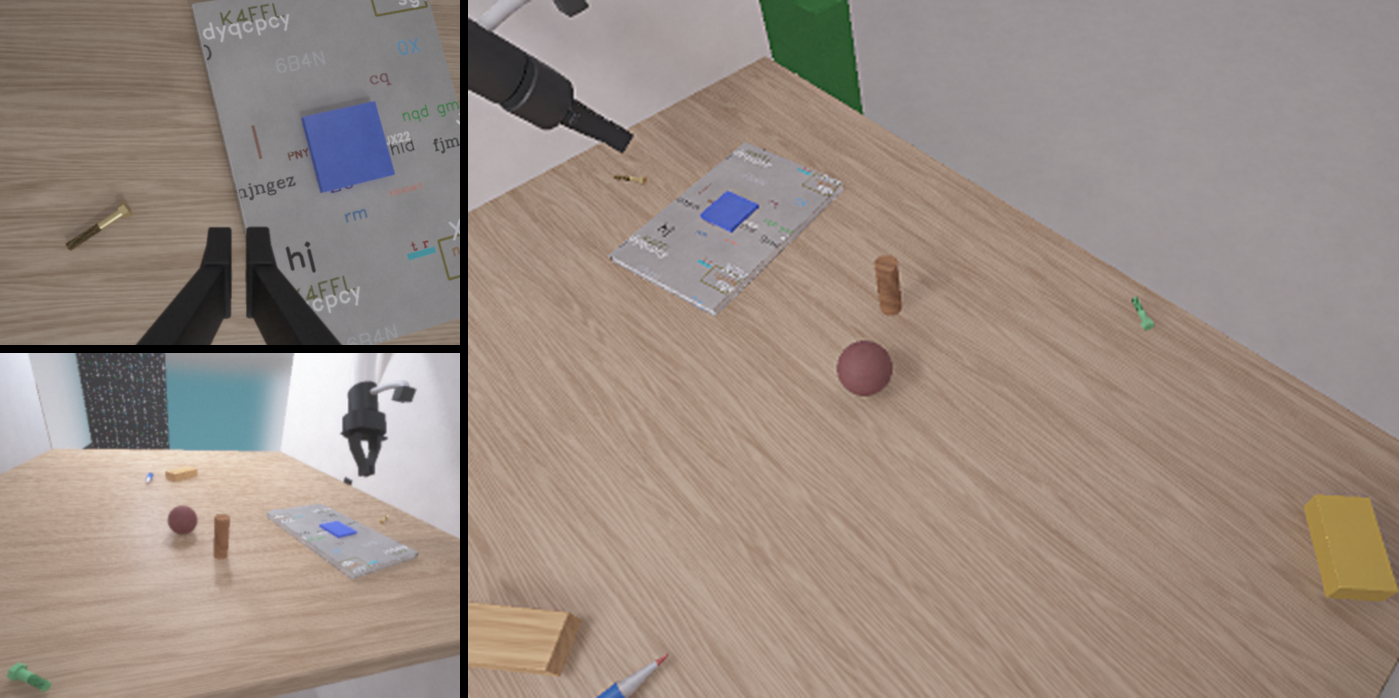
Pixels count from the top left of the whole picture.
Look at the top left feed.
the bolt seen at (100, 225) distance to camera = 237 mm
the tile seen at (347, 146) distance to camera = 243 mm
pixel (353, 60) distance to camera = 257 mm
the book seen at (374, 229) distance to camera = 244 mm
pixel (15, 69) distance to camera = 252 mm
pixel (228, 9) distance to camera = 254 mm
